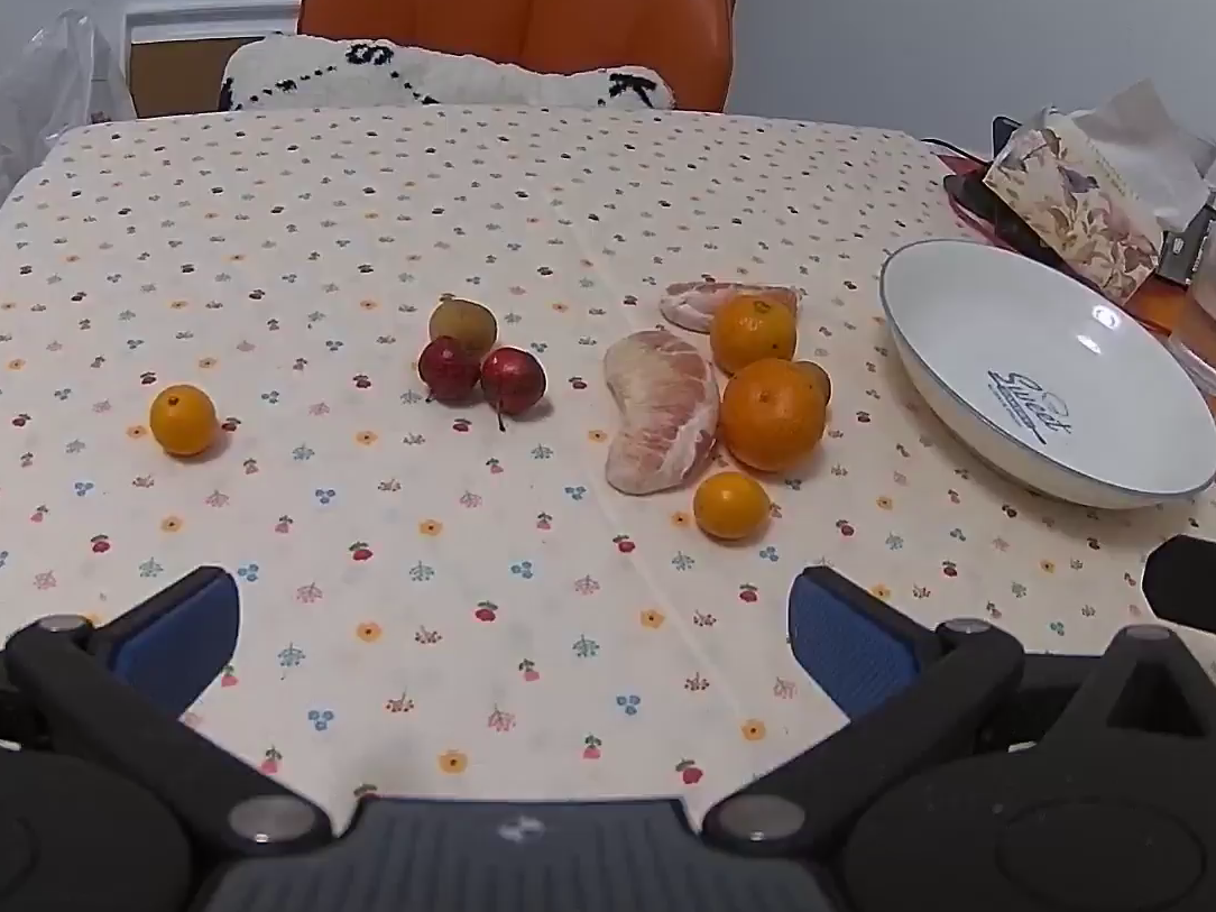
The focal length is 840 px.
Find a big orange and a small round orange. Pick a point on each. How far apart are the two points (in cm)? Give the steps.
Big orange: pixel (772, 408), depth ≈ 30.2 cm
Small round orange: pixel (180, 418), depth ≈ 28.0 cm
Gap in the image plane ≈ 21.5 cm
Depth gap = 30.2 − 28.0 = 2.2 cm
Straight-line distance = √(gap in the image plane² + depth gap²) = √(21.5² + 2.2²) = 21.6 cm
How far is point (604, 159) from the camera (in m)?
0.545
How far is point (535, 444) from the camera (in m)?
0.318
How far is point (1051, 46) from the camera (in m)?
0.979
